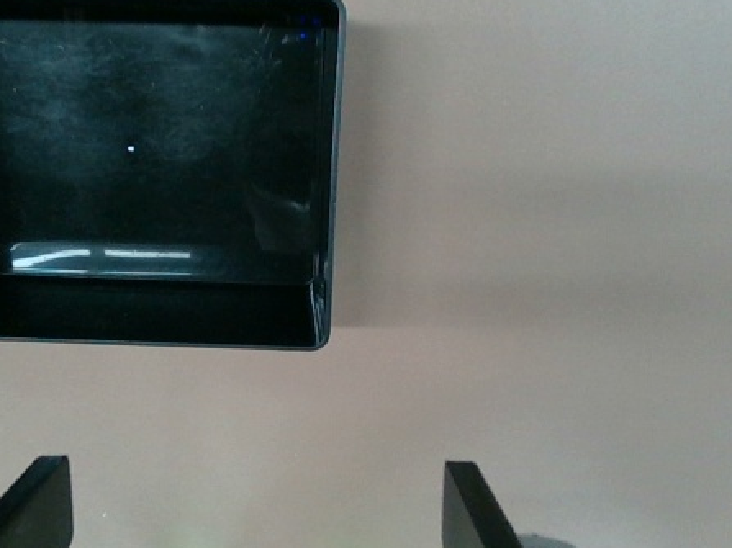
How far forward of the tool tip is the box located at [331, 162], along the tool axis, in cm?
Roughly 27.1 centimetres.
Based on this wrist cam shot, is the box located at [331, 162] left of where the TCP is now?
No.
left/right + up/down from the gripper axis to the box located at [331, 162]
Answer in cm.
Right: 3.1 centimetres; up: 8.5 centimetres.
